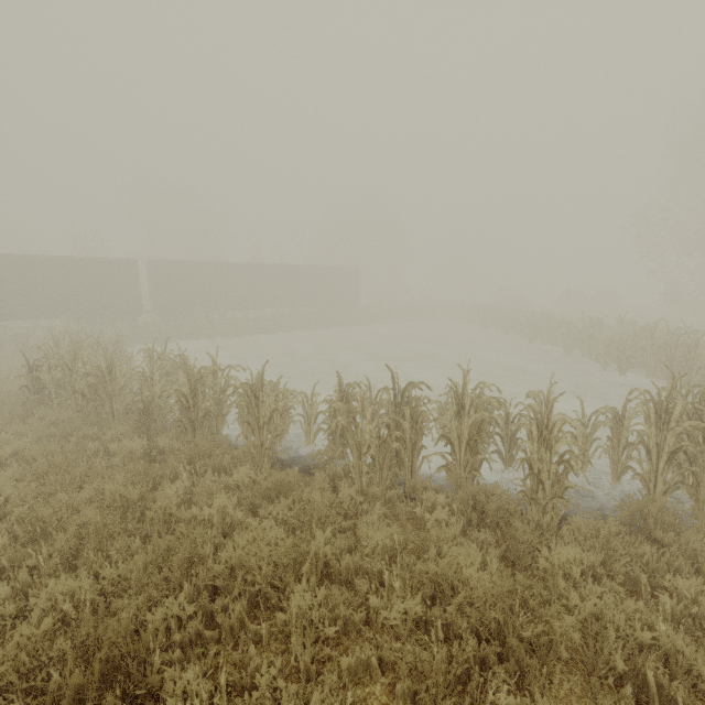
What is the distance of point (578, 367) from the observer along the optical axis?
15.0 meters

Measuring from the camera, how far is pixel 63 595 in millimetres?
3559

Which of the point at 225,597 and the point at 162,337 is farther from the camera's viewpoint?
the point at 162,337

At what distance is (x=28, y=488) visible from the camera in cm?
522

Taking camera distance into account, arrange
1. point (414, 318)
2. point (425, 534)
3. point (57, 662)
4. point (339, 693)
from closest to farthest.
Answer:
point (339, 693)
point (57, 662)
point (425, 534)
point (414, 318)

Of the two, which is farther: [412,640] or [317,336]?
[317,336]

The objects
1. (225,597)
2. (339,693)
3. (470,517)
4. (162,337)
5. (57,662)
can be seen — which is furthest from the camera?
(162,337)

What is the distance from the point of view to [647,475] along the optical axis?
517cm

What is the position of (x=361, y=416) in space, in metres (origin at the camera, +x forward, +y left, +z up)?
(5.38, -0.14, -0.98)

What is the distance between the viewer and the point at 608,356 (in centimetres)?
1392

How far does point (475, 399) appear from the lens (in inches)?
201

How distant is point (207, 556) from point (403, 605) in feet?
7.00

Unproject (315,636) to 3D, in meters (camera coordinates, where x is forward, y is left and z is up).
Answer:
(3.06, 0.32, -2.47)

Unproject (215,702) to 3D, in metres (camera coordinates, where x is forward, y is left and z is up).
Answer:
(2.58, 1.00, -2.56)

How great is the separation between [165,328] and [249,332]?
570cm

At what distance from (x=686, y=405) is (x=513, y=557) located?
11.2 ft

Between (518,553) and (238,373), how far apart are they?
14.2 meters

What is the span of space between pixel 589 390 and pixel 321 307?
79.2 feet

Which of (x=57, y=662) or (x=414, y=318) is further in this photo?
(x=414, y=318)

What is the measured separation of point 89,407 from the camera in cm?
795

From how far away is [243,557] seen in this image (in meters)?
3.80

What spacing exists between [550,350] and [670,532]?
16544mm
